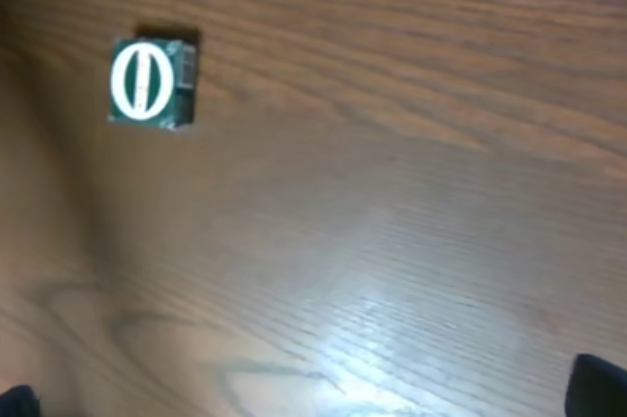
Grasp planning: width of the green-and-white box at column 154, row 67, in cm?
6.7 centimetres.
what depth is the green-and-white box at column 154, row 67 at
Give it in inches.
15.0 inches.
